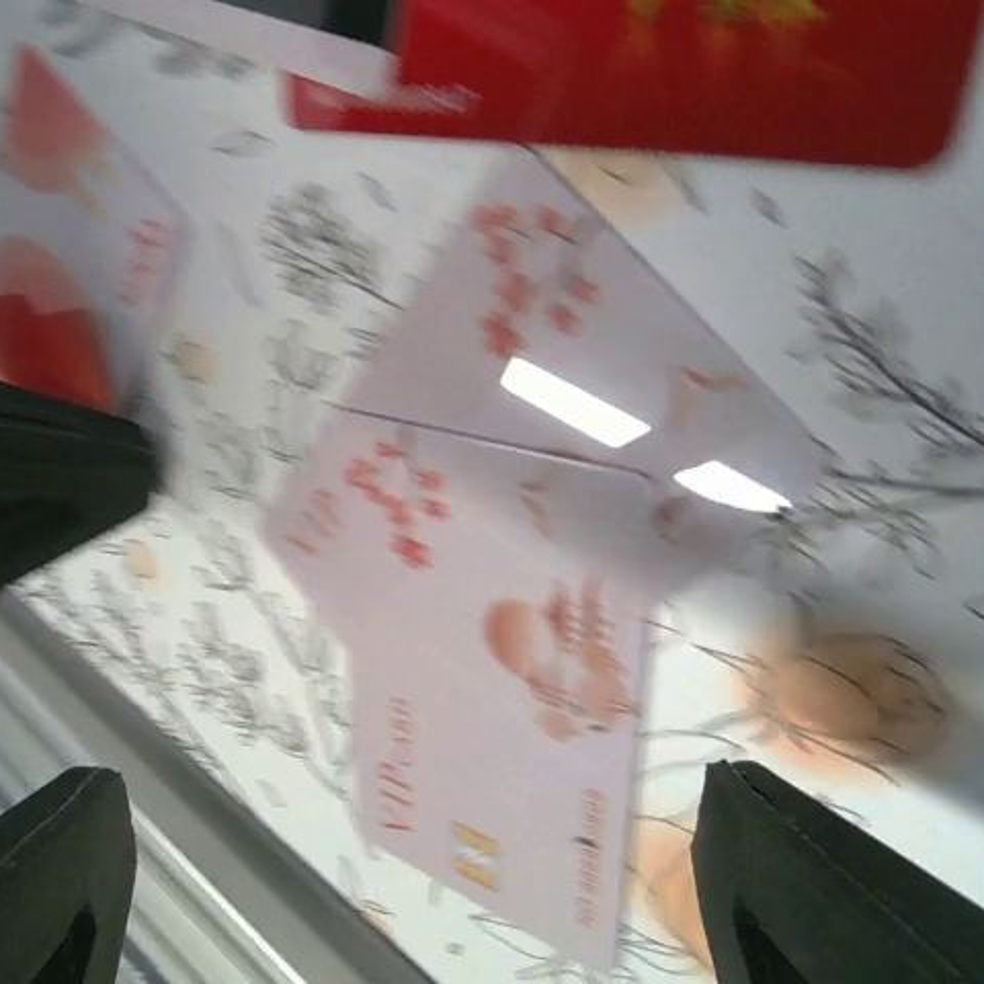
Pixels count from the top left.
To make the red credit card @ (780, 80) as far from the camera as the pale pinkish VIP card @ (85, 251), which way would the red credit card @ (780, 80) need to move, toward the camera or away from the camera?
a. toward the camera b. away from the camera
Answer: b. away from the camera
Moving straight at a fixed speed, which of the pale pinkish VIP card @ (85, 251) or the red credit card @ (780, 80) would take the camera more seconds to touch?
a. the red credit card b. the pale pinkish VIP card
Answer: b. the pale pinkish VIP card
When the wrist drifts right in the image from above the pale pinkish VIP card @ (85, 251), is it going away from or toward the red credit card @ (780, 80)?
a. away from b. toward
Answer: b. toward
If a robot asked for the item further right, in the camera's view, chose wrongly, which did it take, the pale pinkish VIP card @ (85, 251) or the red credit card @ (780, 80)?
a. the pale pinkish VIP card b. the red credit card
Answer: a. the pale pinkish VIP card
